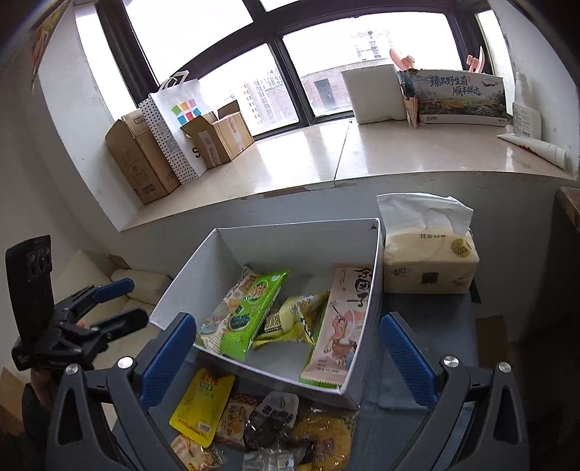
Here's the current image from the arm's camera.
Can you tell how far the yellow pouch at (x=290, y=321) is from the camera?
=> About 10.7 inches.
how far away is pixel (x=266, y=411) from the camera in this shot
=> Maybe 9.1 inches.
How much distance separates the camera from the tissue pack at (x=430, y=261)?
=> About 9.2 inches.
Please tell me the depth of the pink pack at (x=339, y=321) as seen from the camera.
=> About 10.5 inches.
